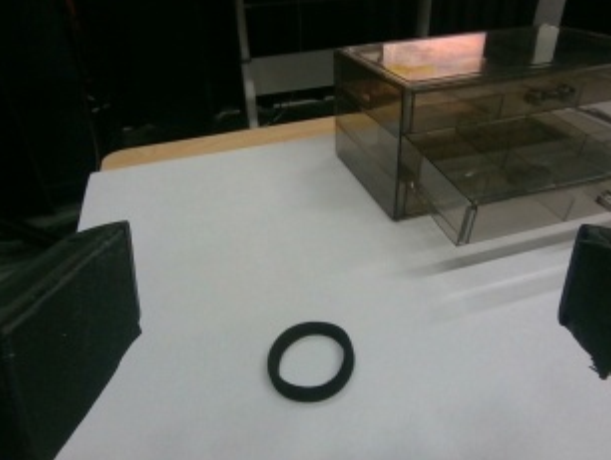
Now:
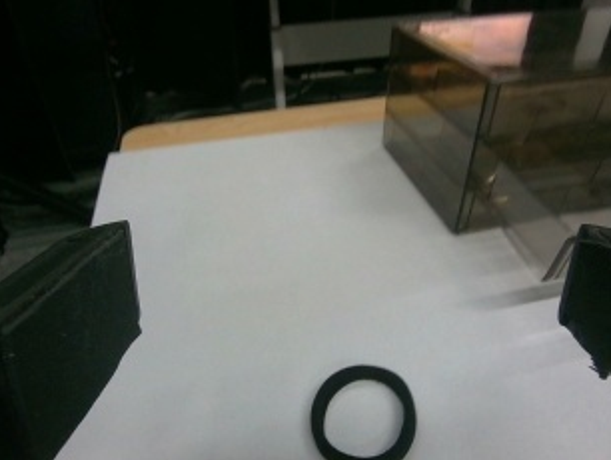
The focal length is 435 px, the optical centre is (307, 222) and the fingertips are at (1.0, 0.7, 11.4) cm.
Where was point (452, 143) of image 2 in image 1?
[386, 143]
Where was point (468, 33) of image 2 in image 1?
[392, 52]
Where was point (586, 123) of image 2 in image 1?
[492, 119]
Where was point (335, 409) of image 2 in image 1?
[289, 356]
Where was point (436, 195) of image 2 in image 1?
[379, 191]
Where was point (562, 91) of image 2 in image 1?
[466, 93]
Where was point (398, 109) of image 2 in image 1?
[346, 121]
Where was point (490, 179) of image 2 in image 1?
[418, 171]
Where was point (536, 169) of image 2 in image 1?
[453, 158]
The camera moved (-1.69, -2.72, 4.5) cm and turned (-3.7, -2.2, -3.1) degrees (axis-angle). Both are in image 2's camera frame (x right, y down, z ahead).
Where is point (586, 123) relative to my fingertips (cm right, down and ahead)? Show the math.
Match in image 1: (492, 119)
Lens distortion: small
With the camera's turn undone = (492, 119) rotated by (3.7, 2.2, 3.1) degrees = (522, 98)
Parallax in x = 522 - 586 = -64 px
Pixels from centre = 522 - 307 = 215 px
Depth = (focal length * move right - pixels from centre * move ahead) / parallax = (435 * (-1.69) - 215 * 4.5) / (-64) = (-735.15 - 967.5) / (-64) = -1702.65 / (-64) = 26.6 cm
Right of the camera = (x - centre x) * depth / focal length = (586 - 307) * 26.6 / 435 = 17.1 cm
Down from the camera = (y - centre y) * depth / focal length = (123 - 222) * 26.6 / 435 = -6.1 cm
Offset = (right, down, depth) - fingertips = (17.1, -6.1, 26.6) - (1.0, 0.7, 11.4) = (16.1, -6.8, 15.2) cm
Between the fingers? no
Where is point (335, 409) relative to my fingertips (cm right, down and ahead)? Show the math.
Match in image 1: (289, 356)
Lens distortion: small
With the camera's turn undone = (289, 356) rotated by (3.7, 2.2, 3.1) degrees = (300, 325)
Parallax in y = 325 - 409 = -84 px
Pixels from centre = 325 - 222 = 103 px
Depth = (focal length * move down - pixels from centre * move ahead) / parallax = (435 * (-2.72) - 103 * 4.5) / (-84) = (-1183.2 - 463.5) / (-84) = -1646.7 / (-84) = 19.6 cm
Right of the camera = (x - centre x) * depth / focal length = (335 - 307) * 19.6 / 435 = 1.3 cm
Down from the camera = (y - centre y) * depth / focal length = (409 - 222) * 19.6 / 435 = 8.4 cm
Offset = (right, down, depth) - fingertips = (1.3, 8.4, 19.6) - (1.0, 0.7, 11.4) = (0.3, 7.7, 8.2) cm
Between the fingers? no
